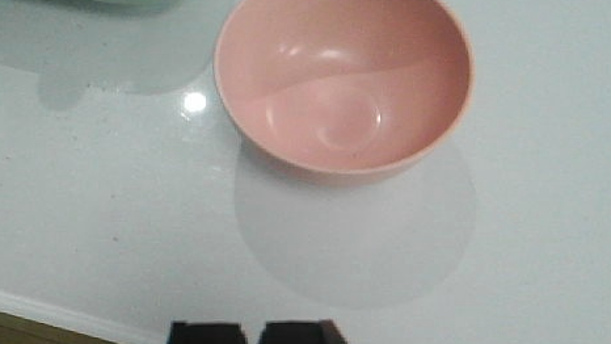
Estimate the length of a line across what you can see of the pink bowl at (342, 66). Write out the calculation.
Real size ≈ 13.1 cm
Edges: (215, 66), (470, 71)
Size in the image = √((470 − 215)² + (71 − 66)²) = 255 px
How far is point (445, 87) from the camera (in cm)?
34.1
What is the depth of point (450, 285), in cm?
34.1
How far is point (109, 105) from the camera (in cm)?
39.6
